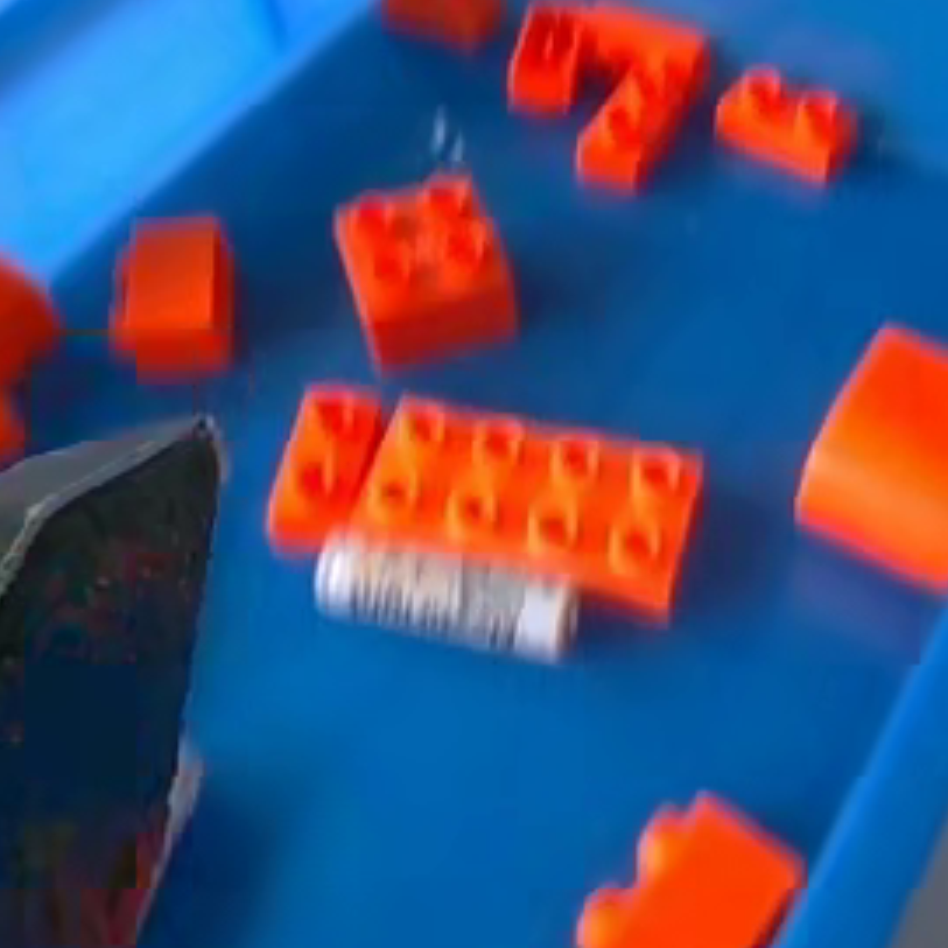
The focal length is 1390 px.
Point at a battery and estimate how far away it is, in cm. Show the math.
Position in the image: (449, 596)
Edges: (316, 568), (572, 626)
Size in the image = √((572 - 316)² + (626 - 568)²) = 262 px
Physical size ≈ 4.3 cm
Depth = focal length · physical size / size in the image = 1390 · 4.3 / 262 = 22.8 cm
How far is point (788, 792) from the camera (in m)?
0.211
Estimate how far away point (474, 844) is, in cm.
20.9
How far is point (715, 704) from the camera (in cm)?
21.9
